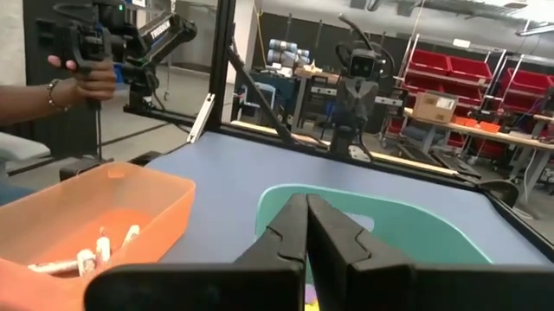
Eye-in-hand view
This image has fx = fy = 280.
Prompt: Compared with the point at 28,73, is the point at 339,275 closer to the camera?
Response: Yes.

Prompt: depth check: the point at 503,214 beyond the point at 79,165?
Response: Yes.

Prompt: Give me the direct distance from the point at 379,31 to the point at 339,275.
Response: Approximately 4985 millimeters.

Prompt: For this image, determine the depth of the point at 64,139.
Response: 2142 millimeters.

Prompt: Could you figure out which of the point at 325,257 and the point at 379,31 is farther away?
Response: The more distant is the point at 379,31.

Prompt: In three-dimensional space, how far apart are the point at 79,165 and the point at 28,73?
Response: Estimated: 2054 millimeters.

